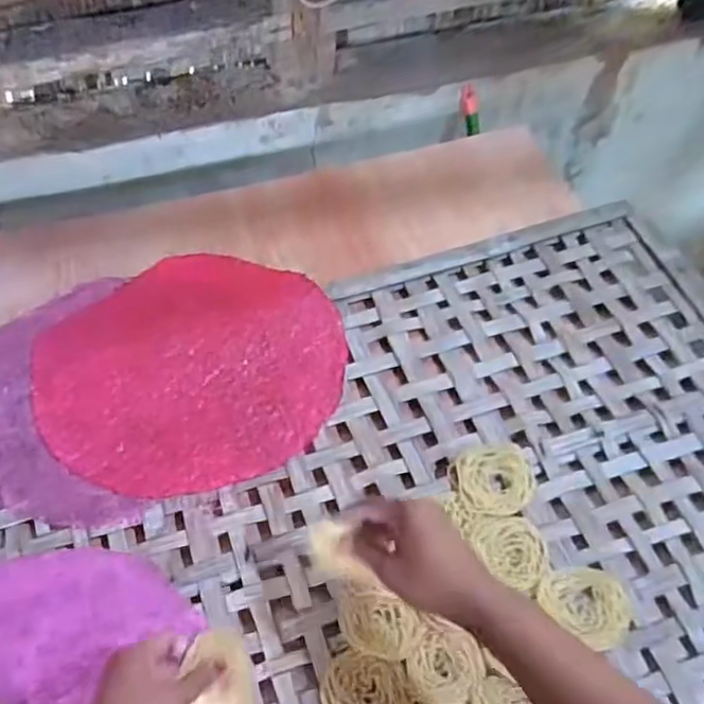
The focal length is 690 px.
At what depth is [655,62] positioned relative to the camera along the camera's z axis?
4.068ft

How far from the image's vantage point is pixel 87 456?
67.9 cm

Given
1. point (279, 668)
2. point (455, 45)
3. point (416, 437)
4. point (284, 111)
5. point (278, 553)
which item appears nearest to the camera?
point (279, 668)

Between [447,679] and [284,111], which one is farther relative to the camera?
[284,111]

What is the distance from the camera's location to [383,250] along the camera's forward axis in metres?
0.90

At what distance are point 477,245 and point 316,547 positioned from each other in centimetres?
48.4

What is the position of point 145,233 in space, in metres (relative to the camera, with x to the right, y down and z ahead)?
(-0.284, -0.161, 0.916)

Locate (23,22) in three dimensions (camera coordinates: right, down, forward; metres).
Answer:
(-0.456, -0.455, 0.919)

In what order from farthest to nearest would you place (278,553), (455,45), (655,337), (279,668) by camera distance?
(455,45), (655,337), (278,553), (279,668)

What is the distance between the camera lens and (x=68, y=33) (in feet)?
2.99

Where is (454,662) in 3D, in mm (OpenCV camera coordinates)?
(86, 271, 601)

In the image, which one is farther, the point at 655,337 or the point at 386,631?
the point at 655,337

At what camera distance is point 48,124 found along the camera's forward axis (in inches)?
38.45

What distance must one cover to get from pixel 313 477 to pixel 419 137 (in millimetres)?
648

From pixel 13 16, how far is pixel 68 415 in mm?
597

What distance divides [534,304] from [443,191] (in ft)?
0.74

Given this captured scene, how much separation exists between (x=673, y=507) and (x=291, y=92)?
757 mm

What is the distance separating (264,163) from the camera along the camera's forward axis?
1080 mm

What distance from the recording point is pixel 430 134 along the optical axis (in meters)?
1.14

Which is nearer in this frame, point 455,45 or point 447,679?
point 447,679

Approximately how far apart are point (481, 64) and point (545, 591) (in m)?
0.92

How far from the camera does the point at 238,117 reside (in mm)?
1011

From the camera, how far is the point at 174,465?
68.1 centimetres
